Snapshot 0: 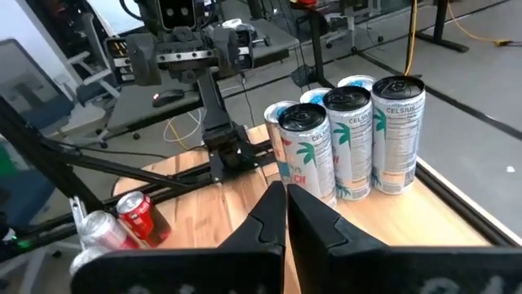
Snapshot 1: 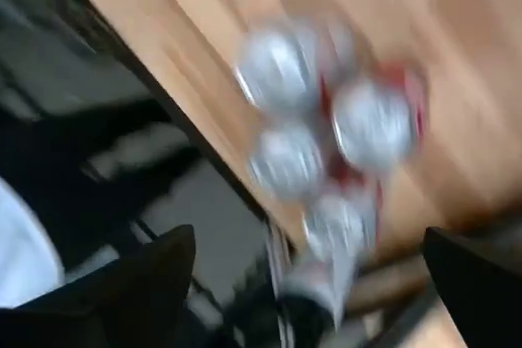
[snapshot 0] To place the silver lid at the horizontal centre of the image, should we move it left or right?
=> right
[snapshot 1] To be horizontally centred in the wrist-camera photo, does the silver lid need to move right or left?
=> left
